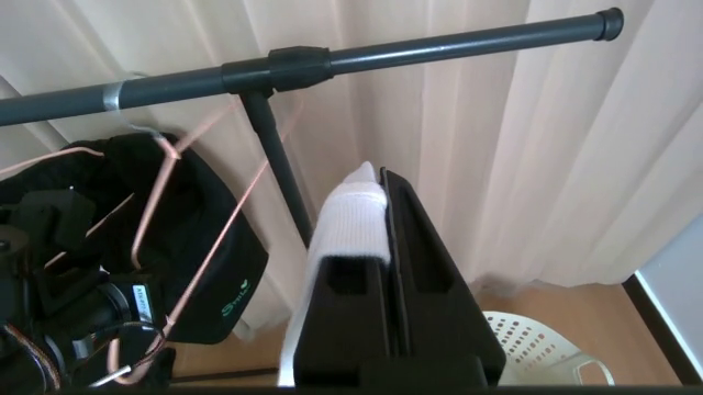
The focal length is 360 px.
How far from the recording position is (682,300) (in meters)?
1.096

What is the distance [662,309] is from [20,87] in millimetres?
1768

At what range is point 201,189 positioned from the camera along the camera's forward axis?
24.68 inches

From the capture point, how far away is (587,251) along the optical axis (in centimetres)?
112.5

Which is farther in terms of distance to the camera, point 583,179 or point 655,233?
point 655,233

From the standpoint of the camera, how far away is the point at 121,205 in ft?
1.742

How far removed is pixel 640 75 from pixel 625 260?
2.771ft

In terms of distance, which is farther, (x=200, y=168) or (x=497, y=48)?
(x=200, y=168)

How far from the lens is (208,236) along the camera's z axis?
657 millimetres

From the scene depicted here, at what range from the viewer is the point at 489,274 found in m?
1.245

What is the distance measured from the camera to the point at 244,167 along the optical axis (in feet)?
2.495

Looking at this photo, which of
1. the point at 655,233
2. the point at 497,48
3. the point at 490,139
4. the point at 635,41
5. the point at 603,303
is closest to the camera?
the point at 497,48

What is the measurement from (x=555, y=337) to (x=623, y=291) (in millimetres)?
605

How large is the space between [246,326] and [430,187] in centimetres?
86.2

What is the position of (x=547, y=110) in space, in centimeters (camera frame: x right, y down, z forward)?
(36.5, -15.6, 65.7)

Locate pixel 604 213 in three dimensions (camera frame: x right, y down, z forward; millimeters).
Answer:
(678, 50, 945)

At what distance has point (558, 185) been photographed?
33.06 inches

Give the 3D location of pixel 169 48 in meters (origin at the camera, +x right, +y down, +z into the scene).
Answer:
(-0.272, -0.222, 0.543)

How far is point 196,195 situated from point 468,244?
739 millimetres

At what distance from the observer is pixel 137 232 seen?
1.811ft

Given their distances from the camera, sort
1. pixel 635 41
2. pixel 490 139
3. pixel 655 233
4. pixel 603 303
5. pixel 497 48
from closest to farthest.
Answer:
pixel 497 48
pixel 635 41
pixel 490 139
pixel 655 233
pixel 603 303

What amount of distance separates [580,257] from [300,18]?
113.4 cm
